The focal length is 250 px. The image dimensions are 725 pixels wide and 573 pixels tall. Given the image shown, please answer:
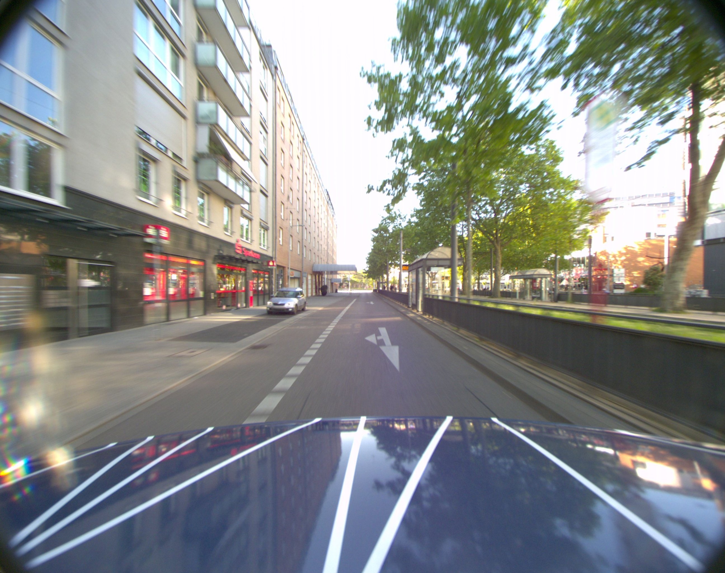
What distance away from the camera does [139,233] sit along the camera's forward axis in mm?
9420

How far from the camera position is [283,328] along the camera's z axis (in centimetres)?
1074

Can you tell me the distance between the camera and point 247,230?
18945mm

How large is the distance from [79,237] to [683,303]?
2673 cm

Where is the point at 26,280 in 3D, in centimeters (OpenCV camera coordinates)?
(-826, -22, 623)

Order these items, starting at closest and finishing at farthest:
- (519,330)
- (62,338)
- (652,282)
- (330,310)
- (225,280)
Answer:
(519,330) → (62,338) → (225,280) → (330,310) → (652,282)

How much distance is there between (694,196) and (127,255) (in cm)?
2280

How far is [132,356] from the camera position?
6235 mm

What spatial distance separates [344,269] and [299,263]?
11127 millimetres

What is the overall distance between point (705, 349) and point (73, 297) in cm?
1745

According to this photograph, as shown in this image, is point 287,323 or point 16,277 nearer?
point 16,277

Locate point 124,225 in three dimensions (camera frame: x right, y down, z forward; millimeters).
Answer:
(-8330, -2201, 8838)

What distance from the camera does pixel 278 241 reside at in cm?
2500

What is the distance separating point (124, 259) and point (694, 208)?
22900 millimetres

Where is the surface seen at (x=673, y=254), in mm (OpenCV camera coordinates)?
(14617, -1632, 12026)

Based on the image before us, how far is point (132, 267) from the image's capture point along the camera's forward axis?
914cm

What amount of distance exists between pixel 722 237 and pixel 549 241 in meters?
23.3

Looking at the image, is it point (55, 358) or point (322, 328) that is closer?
point (55, 358)

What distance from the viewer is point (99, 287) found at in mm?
8935

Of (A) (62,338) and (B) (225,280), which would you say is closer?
(A) (62,338)

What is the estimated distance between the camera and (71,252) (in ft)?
23.6

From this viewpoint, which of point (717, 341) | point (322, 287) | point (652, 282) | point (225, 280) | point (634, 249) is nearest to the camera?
point (717, 341)

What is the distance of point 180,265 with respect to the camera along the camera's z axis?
41.5ft
